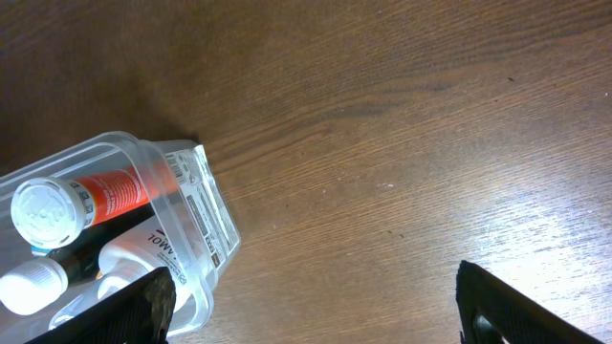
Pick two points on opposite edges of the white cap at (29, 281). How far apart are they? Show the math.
Physical size ~ 3.0 cm
Edges: (19, 264), (45, 306)
Size in pixels = sqrt((45 - 19)**2 + (306 - 264)**2) = 49 px
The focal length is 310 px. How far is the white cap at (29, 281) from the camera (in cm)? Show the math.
Depth = focal length * physical size / size in pixels = 310 * 3.0 / 49 = 19.0 cm
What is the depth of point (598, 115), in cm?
22.9
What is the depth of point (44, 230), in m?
0.144
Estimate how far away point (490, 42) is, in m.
0.231
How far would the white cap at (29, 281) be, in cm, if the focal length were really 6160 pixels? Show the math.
Depth = focal length * physical size / size in pixels = 6160 * 3.0 / 49 = 377.1 cm
